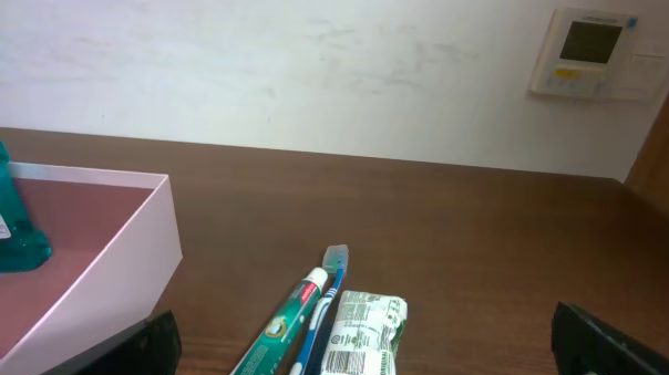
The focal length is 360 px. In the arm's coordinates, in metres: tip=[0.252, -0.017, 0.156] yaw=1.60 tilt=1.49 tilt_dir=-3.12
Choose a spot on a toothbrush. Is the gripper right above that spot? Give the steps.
Toothbrush: pixel (336, 258)
Spot straight below the gripper: below the picture
Offset right in the picture ≈ 0.000 m
Offset up in the picture ≈ 0.218 m
Picture right, in the arm's axes = (cos(yaw), sin(yaw)) = (cos(1.60), sin(1.60)) = (-0.029, 1.000)
Picture up, in the arm's axes = (-sin(yaw), cos(yaw)) = (-1.000, -0.029)
Move = offset right × picture right + offset up × picture up = 0.000 × (-0.029, 1.000) + 0.218 × (-1.000, -0.029) = (-0.218, -0.006) m
Target = tip + move = (0.252, -0.017) + (-0.218, -0.006) = (0.034, -0.023) m
Distance to move = √((-0.218)² + (-0.006)²) = 0.218 m
Lined up (within 0.02 m)? 0.218 ≥ 0.02, so no
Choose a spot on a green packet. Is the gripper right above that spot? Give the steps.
Green packet: pixel (358, 368)
Spot straight below the gripper: below the picture
Offset right in the picture ≈ 0.019 m
Offset up in the picture ≈ 0.084 m
Picture right, in the arm's axes = (cos(yaw), sin(yaw)) = (cos(1.60), sin(1.60)) = (-0.029, 1.000)
Picture up, in the arm's axes = (-sin(yaw), cos(yaw)) = (-1.000, -0.029)
Move = offset right × picture right + offset up × picture up = 0.019 × (-0.029, 1.000) + 0.084 × (-1.000, -0.029) = (-0.085, 0.017) m
Target = tip + move = (0.252, -0.017) + (-0.085, 0.017) = (0.167, 0.000) m
Distance to move = √((-0.085)² + 0.017²) = 0.087 m
Lined up (within 0.02 m)? 0.087 ≥ 0.02, so no
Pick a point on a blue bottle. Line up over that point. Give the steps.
Blue bottle: pixel (26, 250)
Spot straight below the gripper: below the picture
Offset right in the picture ≈ -0.269 m
Offset up in the picture ≈ 0.178 m
Picture right, in the arm's axes = (cos(yaw), sin(yaw)) = (cos(1.60), sin(1.60)) = (-0.029, 1.000)
Picture up, in the arm's axes = (-sin(yaw), cos(yaw)) = (-1.000, -0.029)
Move = offset right × picture right + offset up × picture up = -0.269 × (-0.029, 1.000) + 0.178 × (-1.000, -0.029) = (-0.170, -0.274) m
Target = tip + move = (0.252, -0.017) + (-0.170, -0.274) = (0.082, -0.291) m
Distance to move = √((-0.170)² + (-0.274)²) = 0.322 m
Lined up before the move (within 0.02 m)? 0.322 ≥ 0.02, so no
